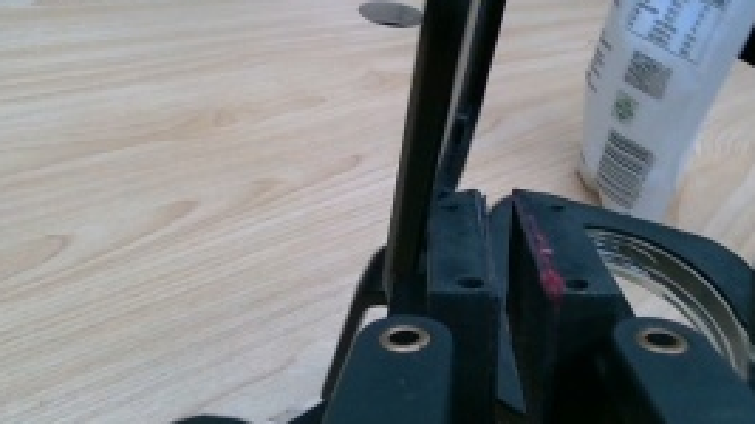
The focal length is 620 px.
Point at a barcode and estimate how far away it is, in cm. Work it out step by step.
Pixel: (623, 168)
Endpoints: (602, 162), (644, 180)
Span in pixels = √((644 - 602)² + (180 - 162)²) = 46 px
Actual span ≈ 2.2 cm
Depth = focal length × actual span / span in pixels = 620 × 2.2 / 46 = 29.7 cm
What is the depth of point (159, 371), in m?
0.20
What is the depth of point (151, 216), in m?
0.25
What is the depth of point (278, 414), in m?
0.20
